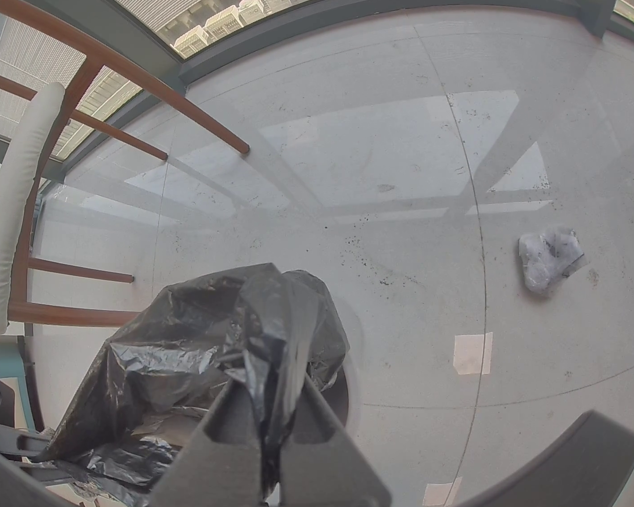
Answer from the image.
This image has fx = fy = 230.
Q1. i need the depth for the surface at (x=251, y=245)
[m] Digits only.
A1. 0.49

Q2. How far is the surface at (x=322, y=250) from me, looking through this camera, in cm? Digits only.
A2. 45

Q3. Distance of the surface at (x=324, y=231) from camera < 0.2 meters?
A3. No.

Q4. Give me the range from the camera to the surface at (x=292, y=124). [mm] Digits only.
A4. 502

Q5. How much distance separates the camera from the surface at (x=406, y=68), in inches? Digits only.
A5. 17

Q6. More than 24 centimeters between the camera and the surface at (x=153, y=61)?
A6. Yes.

